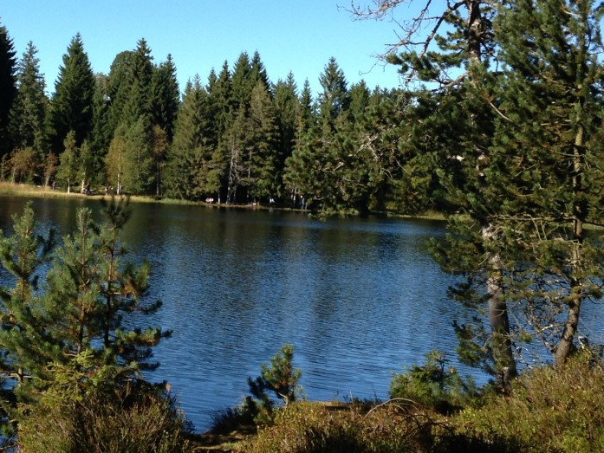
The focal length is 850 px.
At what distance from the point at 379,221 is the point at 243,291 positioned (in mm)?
45718

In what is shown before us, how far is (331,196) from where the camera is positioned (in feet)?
44.7

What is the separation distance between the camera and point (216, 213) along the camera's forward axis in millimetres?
73348

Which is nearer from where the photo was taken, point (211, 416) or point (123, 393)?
point (123, 393)

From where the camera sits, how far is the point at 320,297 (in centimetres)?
3138

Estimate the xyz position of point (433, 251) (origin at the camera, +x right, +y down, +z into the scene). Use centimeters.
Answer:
(196, 35, 1353)

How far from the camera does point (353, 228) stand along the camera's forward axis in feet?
219

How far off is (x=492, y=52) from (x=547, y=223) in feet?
10.4

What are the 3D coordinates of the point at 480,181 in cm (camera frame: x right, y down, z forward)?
(269, -72, 1359)

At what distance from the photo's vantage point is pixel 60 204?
66731 millimetres

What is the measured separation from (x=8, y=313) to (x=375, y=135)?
20.9 ft

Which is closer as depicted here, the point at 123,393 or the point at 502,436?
the point at 502,436

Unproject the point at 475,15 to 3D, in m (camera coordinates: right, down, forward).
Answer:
(2.79, -3.45, 14.07)

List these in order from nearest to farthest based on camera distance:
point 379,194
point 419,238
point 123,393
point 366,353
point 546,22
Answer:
point 123,393
point 546,22
point 379,194
point 366,353
point 419,238

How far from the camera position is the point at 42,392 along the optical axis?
920 centimetres

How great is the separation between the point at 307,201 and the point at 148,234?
35.4 m

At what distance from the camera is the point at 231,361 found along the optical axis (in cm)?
2058

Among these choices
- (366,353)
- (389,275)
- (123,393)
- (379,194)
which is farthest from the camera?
(389,275)

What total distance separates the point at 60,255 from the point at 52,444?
8.64ft

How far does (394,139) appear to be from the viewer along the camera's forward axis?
13426mm

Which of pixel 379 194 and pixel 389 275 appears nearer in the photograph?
pixel 379 194

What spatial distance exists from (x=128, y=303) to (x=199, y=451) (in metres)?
1.86

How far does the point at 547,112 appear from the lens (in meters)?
12.3
